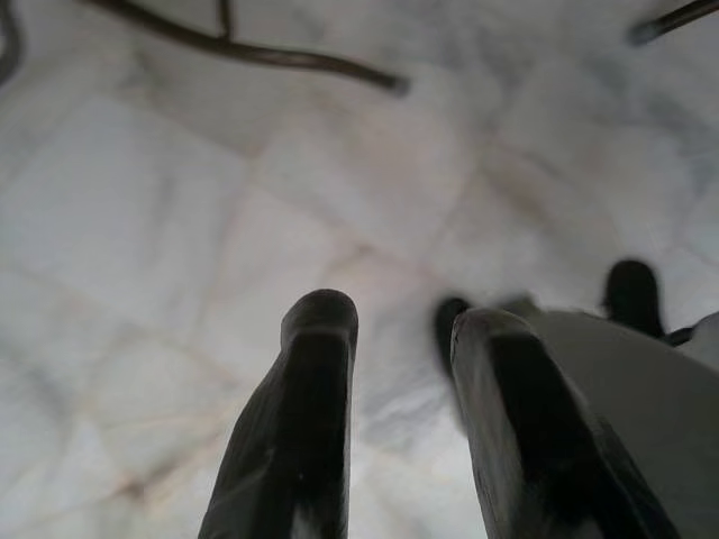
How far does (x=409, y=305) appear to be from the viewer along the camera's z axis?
63.7cm

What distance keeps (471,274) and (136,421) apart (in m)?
0.516

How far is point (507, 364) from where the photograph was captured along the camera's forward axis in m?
0.073

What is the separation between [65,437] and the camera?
0.651 metres

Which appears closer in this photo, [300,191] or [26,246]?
[300,191]

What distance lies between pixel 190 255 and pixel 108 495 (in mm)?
360

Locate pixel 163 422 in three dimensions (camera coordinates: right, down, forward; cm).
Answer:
(-28.2, 21.7, 64.2)

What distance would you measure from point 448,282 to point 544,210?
0.562ft

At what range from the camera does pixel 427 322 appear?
0.637 metres

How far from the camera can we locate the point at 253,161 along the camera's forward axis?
64.3 centimetres

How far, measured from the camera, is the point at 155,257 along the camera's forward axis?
0.666 metres

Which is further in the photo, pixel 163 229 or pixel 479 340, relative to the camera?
pixel 163 229

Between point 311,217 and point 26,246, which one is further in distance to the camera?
point 26,246

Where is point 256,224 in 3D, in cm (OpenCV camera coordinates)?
(-14.9, -6.2, 63.8)

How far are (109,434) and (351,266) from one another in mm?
419

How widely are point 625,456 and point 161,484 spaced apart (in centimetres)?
71.9

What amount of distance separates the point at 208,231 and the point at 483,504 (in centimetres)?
62.3

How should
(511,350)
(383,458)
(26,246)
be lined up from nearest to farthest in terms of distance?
(511,350), (383,458), (26,246)

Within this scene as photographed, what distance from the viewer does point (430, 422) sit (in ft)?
2.078

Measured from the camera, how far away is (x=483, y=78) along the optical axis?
0.647m

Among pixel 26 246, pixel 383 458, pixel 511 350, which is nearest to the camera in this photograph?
pixel 511 350

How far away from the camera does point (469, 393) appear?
0.087m

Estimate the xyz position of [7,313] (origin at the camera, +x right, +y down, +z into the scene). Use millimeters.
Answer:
(-559, 71, 715)
